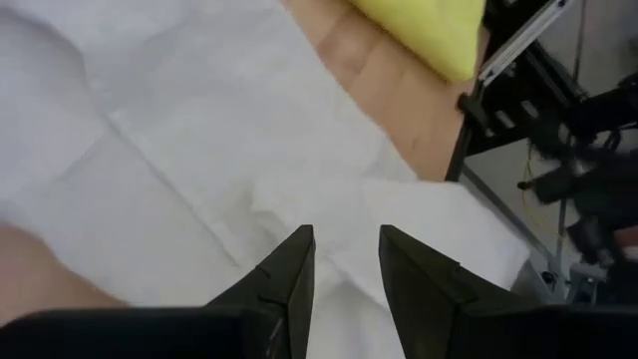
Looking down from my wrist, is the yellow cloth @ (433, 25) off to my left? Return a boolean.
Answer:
false
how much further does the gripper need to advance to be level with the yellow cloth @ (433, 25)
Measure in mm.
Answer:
301 millimetres
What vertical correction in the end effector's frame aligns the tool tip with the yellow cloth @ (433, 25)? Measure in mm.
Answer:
98 millimetres up
